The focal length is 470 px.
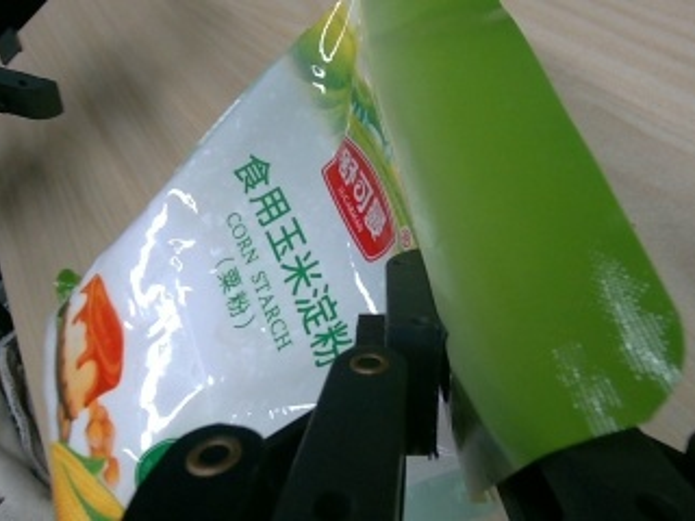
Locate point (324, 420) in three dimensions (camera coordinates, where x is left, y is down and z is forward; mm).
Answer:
(3, 20, 61)

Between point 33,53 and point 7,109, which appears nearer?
point 7,109

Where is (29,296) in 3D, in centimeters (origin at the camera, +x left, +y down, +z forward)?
(18.0, 2.0, 28.3)

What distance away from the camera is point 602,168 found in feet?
0.497

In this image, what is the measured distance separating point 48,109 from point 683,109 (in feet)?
0.853

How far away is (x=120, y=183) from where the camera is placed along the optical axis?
11.18 inches

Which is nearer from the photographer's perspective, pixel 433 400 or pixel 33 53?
pixel 433 400

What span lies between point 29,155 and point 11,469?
0.207 meters

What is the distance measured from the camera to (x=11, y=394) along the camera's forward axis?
269mm

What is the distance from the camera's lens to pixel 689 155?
139 millimetres

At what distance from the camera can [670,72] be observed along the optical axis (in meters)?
0.151

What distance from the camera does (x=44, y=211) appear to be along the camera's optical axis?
0.310 meters

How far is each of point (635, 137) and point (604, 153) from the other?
1.1cm

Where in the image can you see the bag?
(257,270)

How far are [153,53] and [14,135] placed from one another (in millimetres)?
134

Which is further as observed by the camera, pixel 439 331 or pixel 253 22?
pixel 253 22

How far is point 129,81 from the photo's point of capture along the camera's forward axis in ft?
1.052

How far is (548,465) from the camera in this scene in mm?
56
